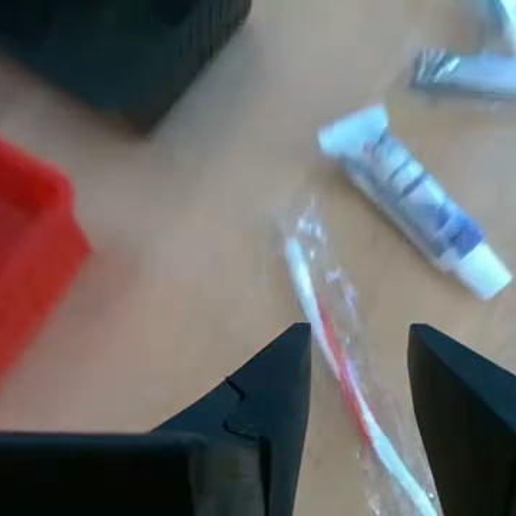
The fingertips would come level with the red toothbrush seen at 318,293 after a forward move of 8.6 centimetres.
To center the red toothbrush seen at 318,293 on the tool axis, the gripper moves 0.9 centimetres left and 2.5 centimetres down.
